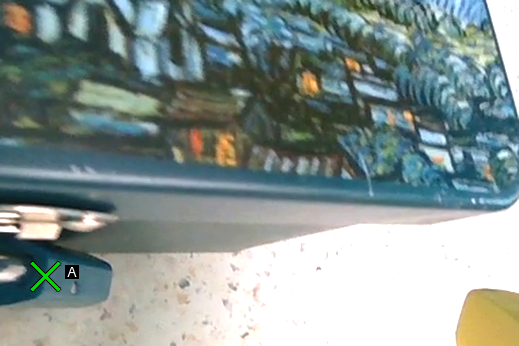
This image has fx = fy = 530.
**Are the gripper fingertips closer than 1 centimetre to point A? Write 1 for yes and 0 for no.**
0

